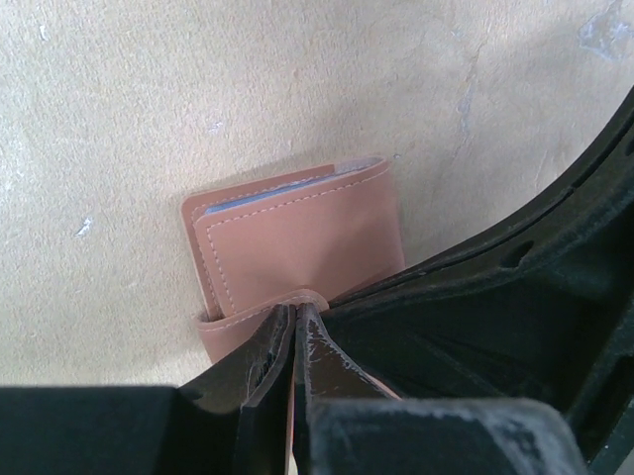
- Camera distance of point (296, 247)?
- Its depth is about 159 mm.
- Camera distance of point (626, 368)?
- Its depth is about 87 mm.
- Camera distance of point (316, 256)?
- Its depth is about 163 mm.
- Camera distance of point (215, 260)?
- Its depth is about 150 mm.
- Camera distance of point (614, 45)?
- Its depth is about 196 mm.
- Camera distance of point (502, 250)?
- Its depth is about 112 mm.
